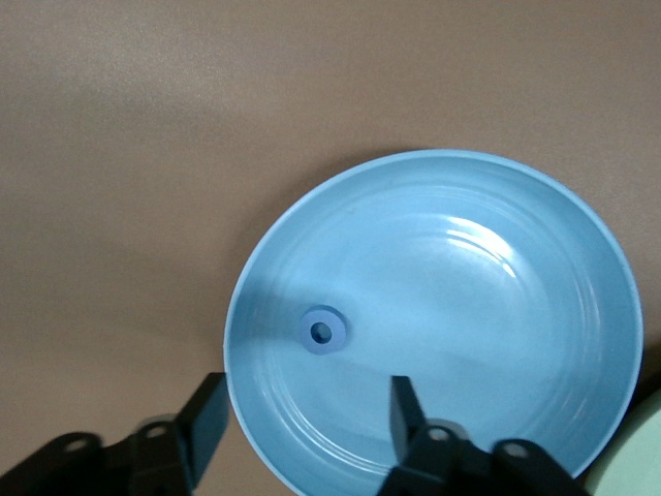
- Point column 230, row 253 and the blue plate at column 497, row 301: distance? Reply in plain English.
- Roughly 13.9cm in a straight line.
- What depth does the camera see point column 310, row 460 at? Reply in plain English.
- Point column 310, row 460 sits about 21.5cm away.
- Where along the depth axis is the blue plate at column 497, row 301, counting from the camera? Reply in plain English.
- Its depth is about 20.3cm.
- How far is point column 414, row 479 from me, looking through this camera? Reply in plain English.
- It's roughly 8.7cm from the lens.
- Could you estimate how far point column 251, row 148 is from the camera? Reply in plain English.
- 19.6cm, roughly.
